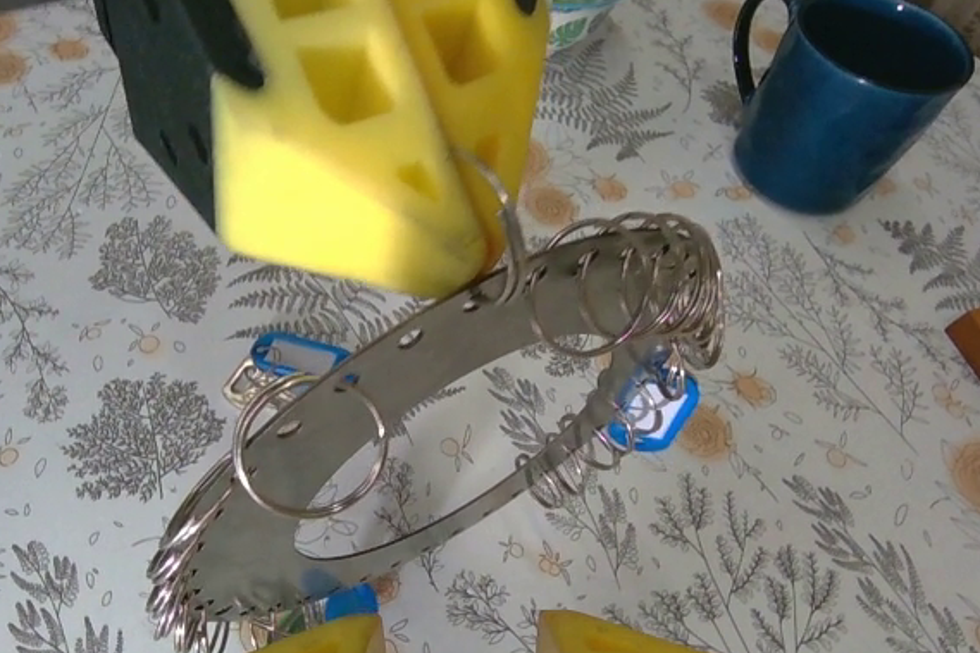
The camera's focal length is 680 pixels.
Would an arrow drawn from the gripper pointing away from the blue mug at pixel (872, 52) aim to the left or right?

left

Someone directly in front of the camera, looking back at it, wants to face the blue mug at pixel (872, 52). Should they turn left or right?

left

